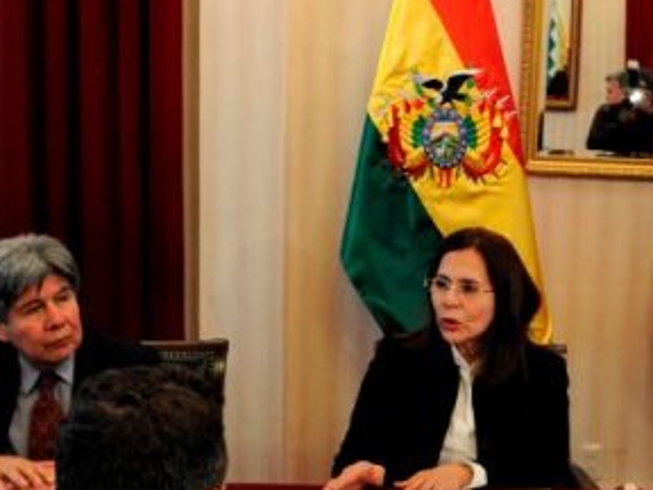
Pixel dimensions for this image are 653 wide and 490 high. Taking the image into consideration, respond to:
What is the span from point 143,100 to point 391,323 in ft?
3.25

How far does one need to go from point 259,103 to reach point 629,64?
46.7 inches

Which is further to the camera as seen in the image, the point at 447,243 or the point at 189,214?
the point at 189,214

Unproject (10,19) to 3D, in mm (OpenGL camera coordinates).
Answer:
(-884, 633, -3418)

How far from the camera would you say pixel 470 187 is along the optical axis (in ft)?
11.3

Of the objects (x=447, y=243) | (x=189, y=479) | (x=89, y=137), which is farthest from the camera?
(x=89, y=137)

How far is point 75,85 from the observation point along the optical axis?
11.6 ft

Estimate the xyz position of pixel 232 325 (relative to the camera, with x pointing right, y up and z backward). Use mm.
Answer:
(-283, -249, -3574)

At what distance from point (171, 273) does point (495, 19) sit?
4.19 ft

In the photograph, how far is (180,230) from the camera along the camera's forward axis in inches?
140

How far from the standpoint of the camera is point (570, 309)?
3.79 meters

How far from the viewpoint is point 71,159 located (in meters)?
3.55

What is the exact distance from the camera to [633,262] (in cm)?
375

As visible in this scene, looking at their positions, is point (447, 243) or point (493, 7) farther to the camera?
point (493, 7)

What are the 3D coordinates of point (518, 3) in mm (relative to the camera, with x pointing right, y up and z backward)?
(614, 769, -3676)

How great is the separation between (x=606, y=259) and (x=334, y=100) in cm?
103

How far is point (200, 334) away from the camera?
12.1 feet

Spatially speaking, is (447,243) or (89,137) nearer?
(447,243)

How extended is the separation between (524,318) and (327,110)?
1249 mm

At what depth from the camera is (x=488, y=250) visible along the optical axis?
2.68 metres

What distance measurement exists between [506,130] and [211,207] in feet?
3.01

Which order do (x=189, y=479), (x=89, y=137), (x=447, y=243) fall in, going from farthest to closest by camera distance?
(x=89, y=137) → (x=447, y=243) → (x=189, y=479)

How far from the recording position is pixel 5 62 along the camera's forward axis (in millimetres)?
3427
